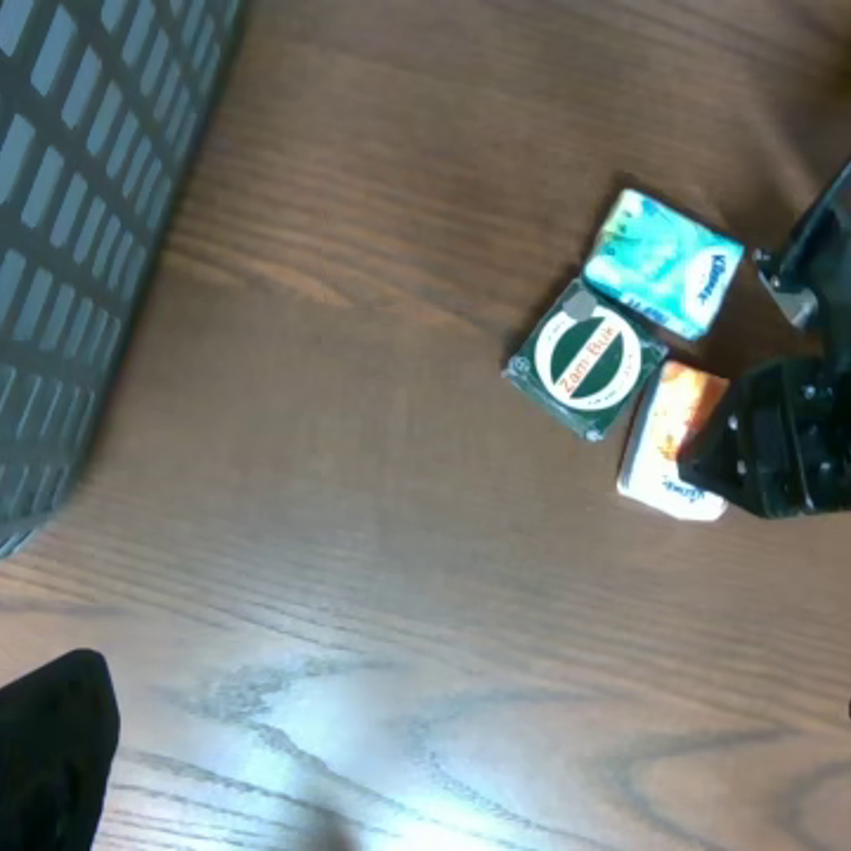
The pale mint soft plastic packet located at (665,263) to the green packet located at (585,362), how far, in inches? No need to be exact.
3 inches

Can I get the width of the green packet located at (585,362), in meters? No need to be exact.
0.06 meters

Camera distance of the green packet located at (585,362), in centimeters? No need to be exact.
40 centimeters

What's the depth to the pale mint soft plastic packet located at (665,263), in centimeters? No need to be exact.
40 centimeters

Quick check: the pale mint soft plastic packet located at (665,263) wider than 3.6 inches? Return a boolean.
false

